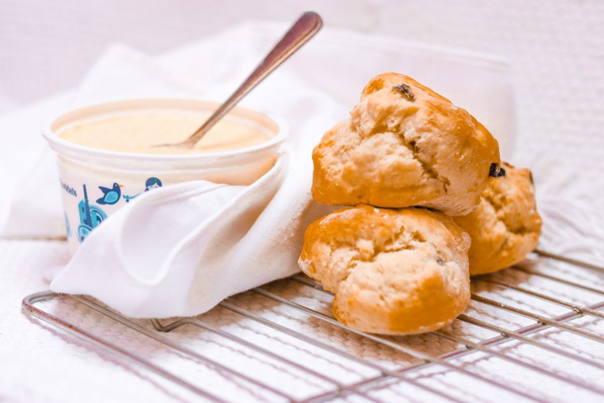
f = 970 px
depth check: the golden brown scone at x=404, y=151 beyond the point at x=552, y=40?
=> No
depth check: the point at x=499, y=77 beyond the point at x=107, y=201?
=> Yes
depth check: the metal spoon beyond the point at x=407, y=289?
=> Yes
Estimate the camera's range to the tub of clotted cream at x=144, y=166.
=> 0.362 m
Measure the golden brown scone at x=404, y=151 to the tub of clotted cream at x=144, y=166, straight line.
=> 0.098 m
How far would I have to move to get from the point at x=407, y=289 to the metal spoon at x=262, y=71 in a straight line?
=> 0.123 m
